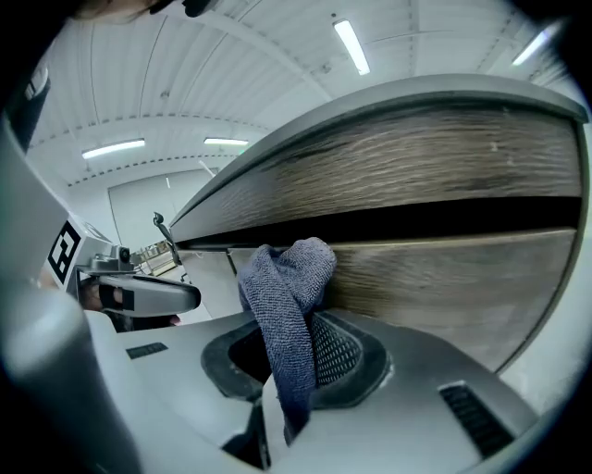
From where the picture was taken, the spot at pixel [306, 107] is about 105.2in away.
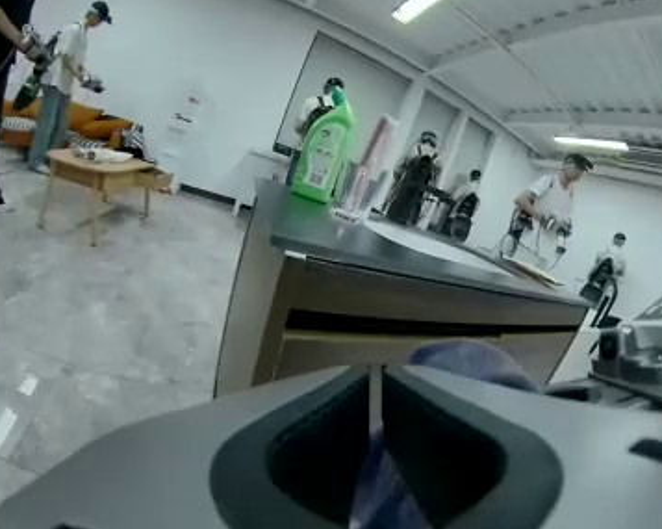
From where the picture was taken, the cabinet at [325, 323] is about 11.8in away.
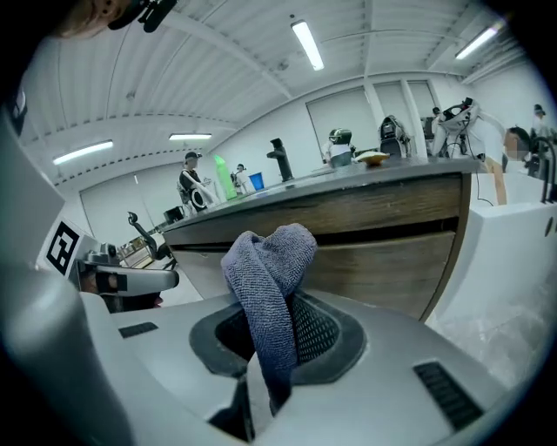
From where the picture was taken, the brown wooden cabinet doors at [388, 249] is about 5.5in away.
